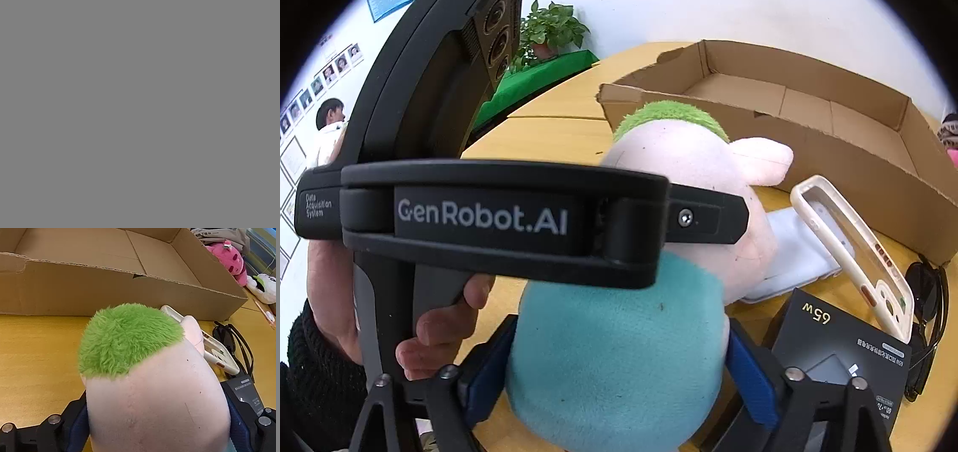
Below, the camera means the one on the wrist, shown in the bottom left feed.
camera proximity the open cardboard box @ <104, 292> vs the pink plush @ <228, 260> ... the open cardboard box
depth at the point at <240, 382> ... 19.9 cm
camera depth of the plush doll @ <156, 397> ... 8.1 cm
